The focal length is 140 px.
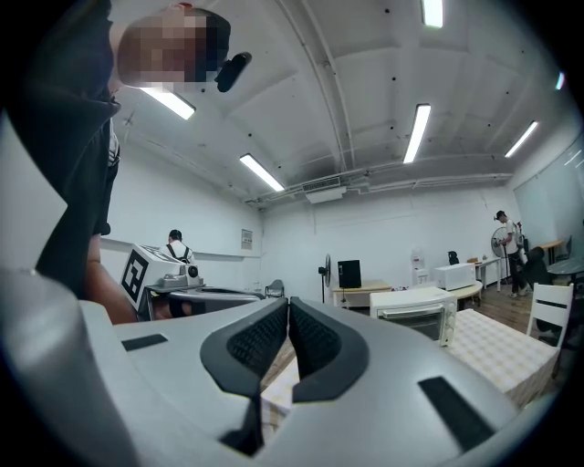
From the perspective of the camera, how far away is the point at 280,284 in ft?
12.134

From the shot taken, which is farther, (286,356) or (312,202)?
(312,202)

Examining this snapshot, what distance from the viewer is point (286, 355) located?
1478 millimetres

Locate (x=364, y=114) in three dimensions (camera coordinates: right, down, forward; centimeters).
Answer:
(126.7, -209.0, 183.2)

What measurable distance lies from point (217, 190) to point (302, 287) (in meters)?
3.322

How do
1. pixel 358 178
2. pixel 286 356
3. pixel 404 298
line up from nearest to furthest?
pixel 404 298
pixel 286 356
pixel 358 178

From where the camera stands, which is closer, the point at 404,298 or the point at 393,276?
the point at 404,298

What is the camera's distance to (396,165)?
2.607m

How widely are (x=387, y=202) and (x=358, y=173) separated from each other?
110.9 centimetres

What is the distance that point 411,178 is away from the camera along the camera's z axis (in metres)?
2.693

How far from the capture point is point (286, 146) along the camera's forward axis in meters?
2.458

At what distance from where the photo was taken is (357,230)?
130.89 inches

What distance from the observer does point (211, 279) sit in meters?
2.723

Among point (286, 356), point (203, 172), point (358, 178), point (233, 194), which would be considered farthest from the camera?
point (233, 194)

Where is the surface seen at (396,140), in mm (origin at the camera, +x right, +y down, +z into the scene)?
(2297, -2034, 2296)

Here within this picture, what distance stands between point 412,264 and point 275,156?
12.704 feet

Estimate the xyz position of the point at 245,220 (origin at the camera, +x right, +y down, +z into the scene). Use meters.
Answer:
(-1.373, -0.356, 3.848)

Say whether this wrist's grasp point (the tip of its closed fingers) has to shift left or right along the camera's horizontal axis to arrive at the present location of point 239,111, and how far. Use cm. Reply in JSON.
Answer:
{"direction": "left", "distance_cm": 80.6}

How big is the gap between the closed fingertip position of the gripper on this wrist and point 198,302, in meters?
0.085

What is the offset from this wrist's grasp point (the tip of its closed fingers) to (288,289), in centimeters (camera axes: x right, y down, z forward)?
(-10.2, 154.1, 358.8)

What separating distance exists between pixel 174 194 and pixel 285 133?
2.369 meters

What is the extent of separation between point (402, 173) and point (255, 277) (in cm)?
499.1

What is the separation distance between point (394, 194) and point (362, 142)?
1.595 meters

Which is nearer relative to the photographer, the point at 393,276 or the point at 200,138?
the point at 200,138

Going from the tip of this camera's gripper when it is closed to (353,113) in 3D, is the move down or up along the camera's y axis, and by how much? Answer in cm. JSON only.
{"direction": "up", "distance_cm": 211.8}

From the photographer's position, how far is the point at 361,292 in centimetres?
204.2

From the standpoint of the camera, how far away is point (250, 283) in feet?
12.329
